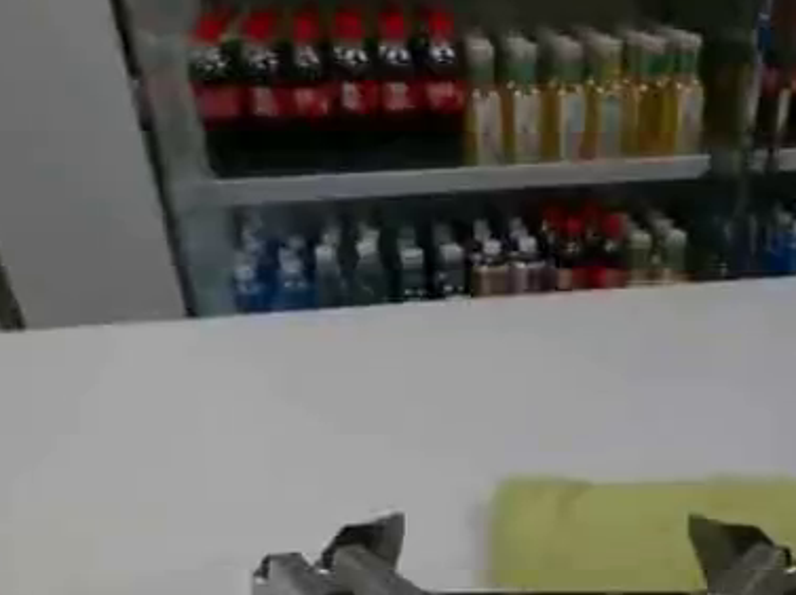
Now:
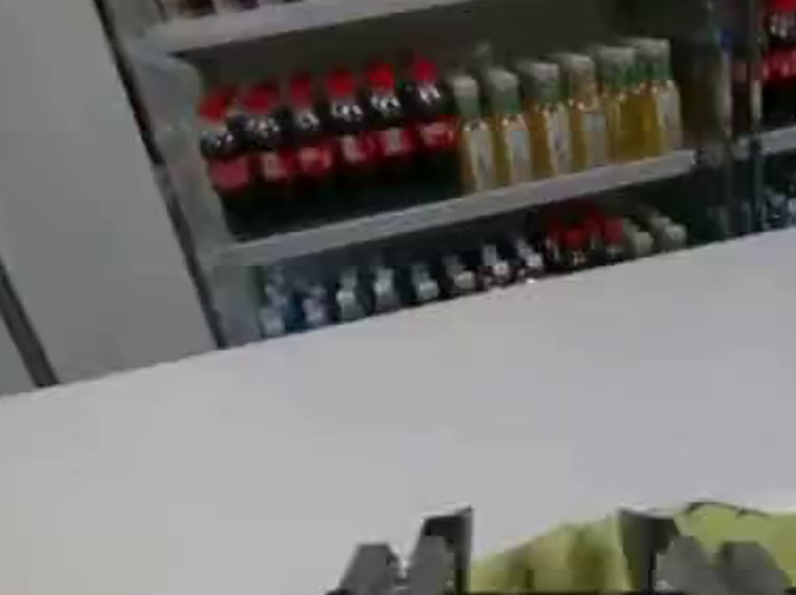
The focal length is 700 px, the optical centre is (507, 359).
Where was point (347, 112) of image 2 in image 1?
[351, 57]
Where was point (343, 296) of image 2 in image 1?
[322, 252]
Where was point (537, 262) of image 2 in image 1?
[530, 247]
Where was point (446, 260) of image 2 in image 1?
[435, 227]
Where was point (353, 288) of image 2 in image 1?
[334, 244]
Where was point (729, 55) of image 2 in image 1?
[762, 61]
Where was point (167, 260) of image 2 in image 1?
[143, 180]
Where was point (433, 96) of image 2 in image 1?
[446, 53]
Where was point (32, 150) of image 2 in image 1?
[8, 39]
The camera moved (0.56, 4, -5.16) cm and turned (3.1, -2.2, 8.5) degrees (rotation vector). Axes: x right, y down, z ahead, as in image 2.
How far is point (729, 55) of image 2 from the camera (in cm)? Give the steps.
In image 1: (762, 61)
Lens distortion: small
Without the rotation = (762, 61) rotated by (-3.1, 2.2, -8.5) degrees = (743, 65)
Disparity in x = 743 - 729 = 14 px
Pixels from centre = 743 - 507 = 236 px
Depth = (focal length × move right - pixels from centre × move ahead) / disparity = (700 × 0.56 - 236 × (-5.16)) / 14 = (392 - (-1217.76)) / 14 = 1609.76 / 14 = 115.0 cm
